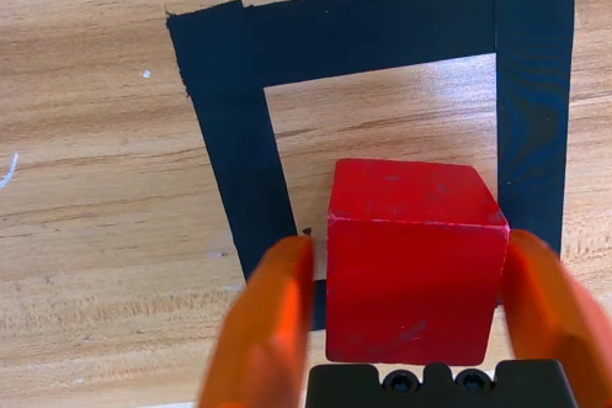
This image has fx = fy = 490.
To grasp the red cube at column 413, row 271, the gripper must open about 4 cm.
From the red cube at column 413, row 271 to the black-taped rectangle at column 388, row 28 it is 6 cm.
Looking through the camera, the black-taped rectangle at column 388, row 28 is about 12 cm away.
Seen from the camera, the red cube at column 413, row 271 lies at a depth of 11 cm.
